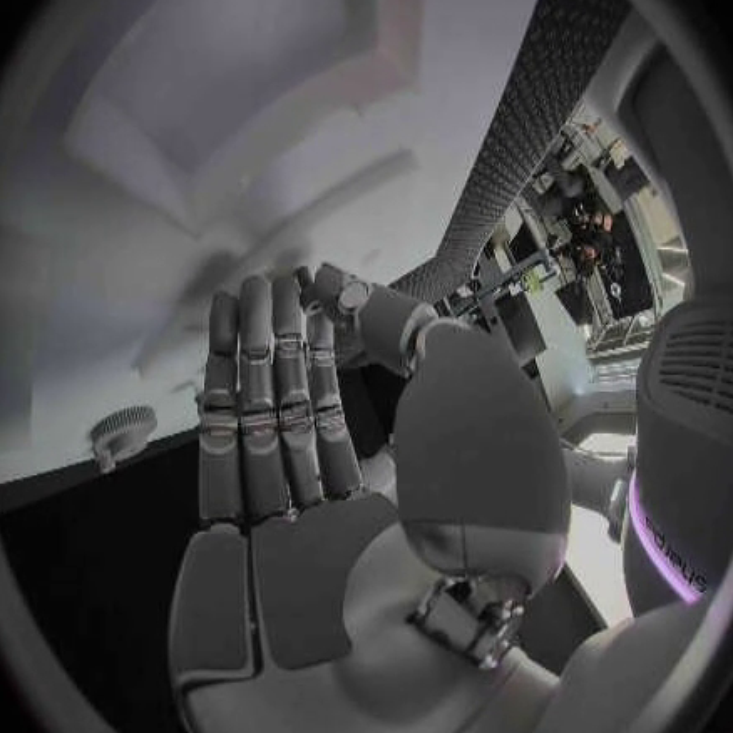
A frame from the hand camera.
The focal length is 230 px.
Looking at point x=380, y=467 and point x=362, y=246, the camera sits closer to point x=362, y=246.
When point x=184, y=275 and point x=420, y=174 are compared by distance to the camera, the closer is point x=184, y=275.
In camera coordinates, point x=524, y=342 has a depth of 109.5 centimetres.
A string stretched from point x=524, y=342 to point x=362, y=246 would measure 131.8 centimetres.
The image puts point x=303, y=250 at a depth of 10.7 centimetres.
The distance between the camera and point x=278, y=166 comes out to 5.9 centimetres.
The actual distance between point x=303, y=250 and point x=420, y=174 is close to 7.0 centimetres.
